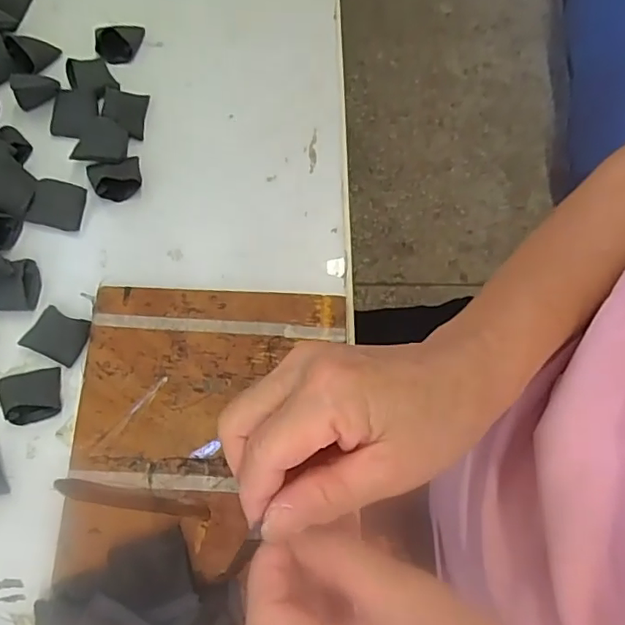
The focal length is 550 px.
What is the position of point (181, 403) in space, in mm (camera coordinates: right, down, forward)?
(-87, 60, 356)

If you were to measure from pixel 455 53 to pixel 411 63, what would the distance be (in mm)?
117

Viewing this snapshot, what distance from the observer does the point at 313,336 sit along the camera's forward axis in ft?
1.25

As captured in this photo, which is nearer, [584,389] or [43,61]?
[584,389]

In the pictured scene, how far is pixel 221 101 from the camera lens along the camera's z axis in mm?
470

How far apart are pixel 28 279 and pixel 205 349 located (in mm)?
139

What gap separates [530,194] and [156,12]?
107.9cm

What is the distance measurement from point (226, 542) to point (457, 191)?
3.923ft

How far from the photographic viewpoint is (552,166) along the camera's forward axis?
1.42 m

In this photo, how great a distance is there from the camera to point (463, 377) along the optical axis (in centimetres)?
22.0

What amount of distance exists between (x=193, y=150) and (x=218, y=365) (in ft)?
0.62

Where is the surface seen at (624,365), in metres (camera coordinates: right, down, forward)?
(0.130, 0.023, 0.246)

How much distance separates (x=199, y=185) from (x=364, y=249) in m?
0.87

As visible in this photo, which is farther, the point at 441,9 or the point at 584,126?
the point at 441,9

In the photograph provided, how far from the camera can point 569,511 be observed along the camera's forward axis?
0.879 ft

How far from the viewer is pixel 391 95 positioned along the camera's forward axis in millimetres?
1429

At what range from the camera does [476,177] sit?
1.39 metres

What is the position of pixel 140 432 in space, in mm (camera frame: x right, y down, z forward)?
(-112, 78, 344)

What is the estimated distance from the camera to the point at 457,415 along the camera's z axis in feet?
0.70

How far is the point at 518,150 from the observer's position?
1423 mm

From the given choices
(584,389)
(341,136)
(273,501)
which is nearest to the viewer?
(273,501)

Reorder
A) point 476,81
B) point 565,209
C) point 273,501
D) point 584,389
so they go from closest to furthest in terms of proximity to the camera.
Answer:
point 273,501 → point 584,389 → point 565,209 → point 476,81

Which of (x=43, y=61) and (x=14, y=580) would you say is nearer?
(x=14, y=580)
